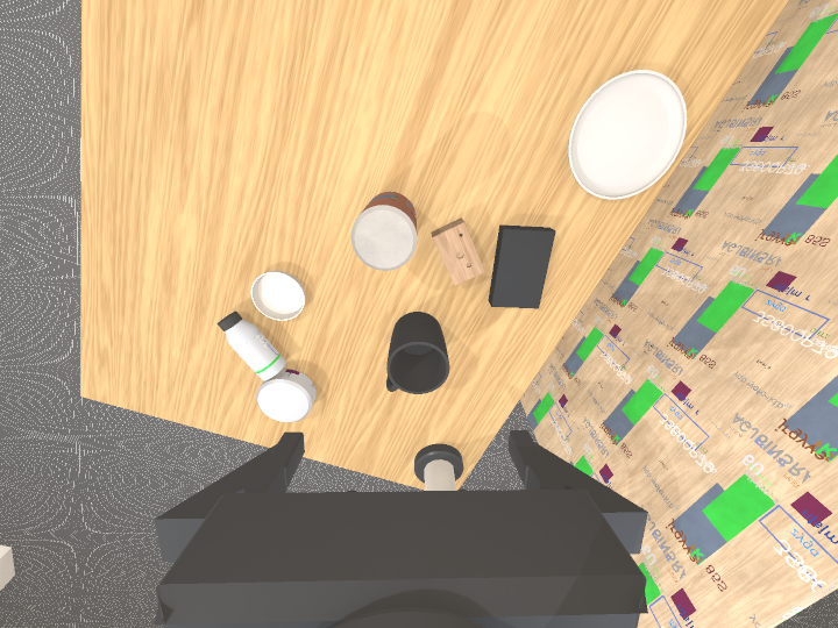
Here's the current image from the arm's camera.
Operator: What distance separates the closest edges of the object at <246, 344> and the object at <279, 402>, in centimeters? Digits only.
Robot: 0.7
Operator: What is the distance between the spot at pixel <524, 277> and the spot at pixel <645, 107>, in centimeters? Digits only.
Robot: 23.3
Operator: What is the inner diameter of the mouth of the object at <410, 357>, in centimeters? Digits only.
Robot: 7.2
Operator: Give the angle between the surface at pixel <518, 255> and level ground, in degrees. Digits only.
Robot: 0
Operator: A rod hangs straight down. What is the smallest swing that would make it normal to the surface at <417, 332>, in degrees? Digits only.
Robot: 89
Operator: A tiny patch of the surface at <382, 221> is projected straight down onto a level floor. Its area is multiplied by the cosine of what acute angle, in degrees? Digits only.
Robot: 0
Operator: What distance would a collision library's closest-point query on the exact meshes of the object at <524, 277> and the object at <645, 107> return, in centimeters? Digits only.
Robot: 5.8
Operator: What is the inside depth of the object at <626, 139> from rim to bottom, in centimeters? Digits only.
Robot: 0.9
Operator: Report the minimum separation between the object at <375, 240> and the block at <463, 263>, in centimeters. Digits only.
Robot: 2.3
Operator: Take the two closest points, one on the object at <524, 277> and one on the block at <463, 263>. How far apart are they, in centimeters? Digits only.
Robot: 1.6
